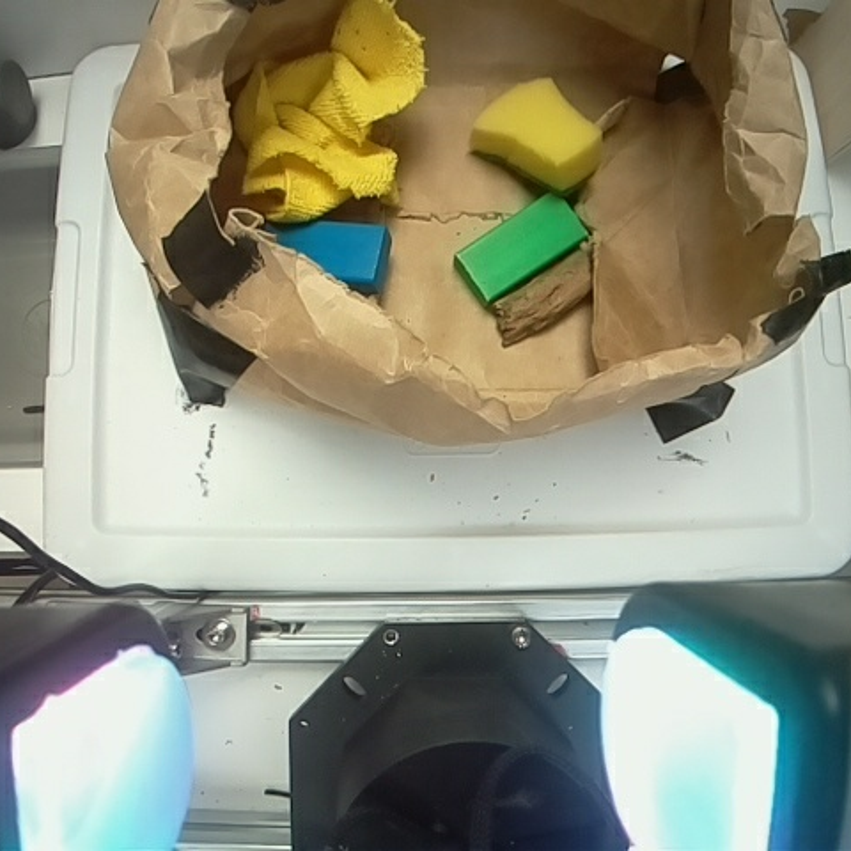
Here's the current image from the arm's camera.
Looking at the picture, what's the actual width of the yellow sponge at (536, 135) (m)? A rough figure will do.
0.04 m.
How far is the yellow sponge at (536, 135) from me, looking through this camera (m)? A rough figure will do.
0.27 m.
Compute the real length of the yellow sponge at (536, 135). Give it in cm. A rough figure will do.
6 cm.
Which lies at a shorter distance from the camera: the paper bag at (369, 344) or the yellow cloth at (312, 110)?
The paper bag.
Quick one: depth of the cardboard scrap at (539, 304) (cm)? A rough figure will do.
28 cm.
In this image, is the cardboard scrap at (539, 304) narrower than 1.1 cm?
No.
